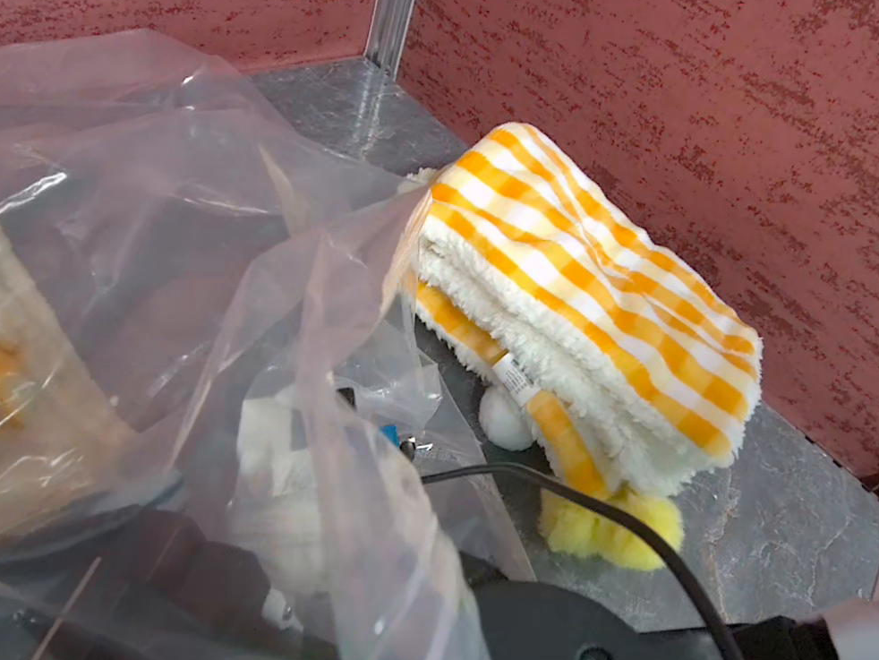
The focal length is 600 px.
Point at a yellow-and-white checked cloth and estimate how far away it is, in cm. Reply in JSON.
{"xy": [576, 312], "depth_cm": 37.2}
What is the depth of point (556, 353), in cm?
37.3
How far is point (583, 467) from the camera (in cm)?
36.6
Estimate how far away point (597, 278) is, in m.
0.397
